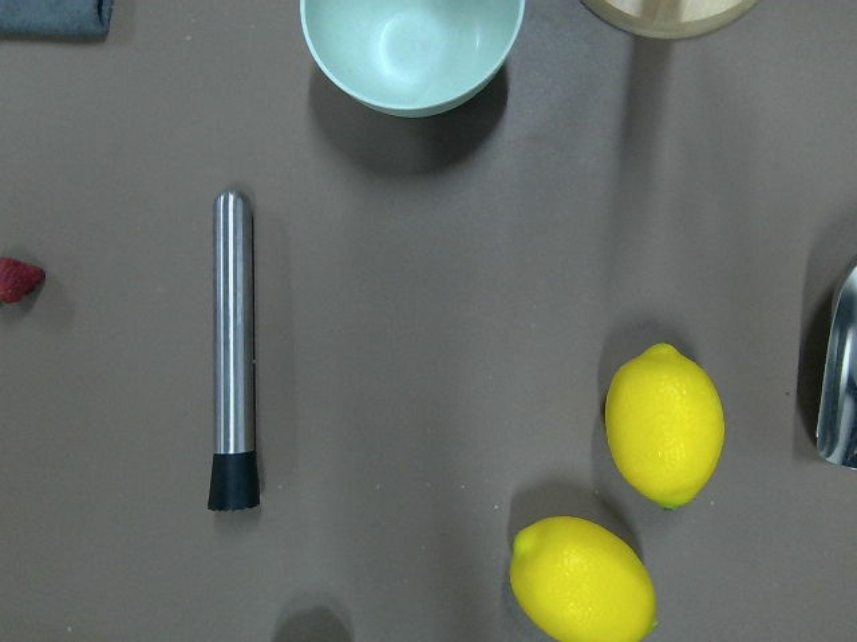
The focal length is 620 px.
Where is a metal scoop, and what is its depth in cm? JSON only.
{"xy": [837, 413], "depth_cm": 36.9}
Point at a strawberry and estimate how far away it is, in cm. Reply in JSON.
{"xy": [19, 277], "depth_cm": 41.6}
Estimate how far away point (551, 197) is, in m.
0.409
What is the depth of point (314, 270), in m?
0.418
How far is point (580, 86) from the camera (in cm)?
41.2
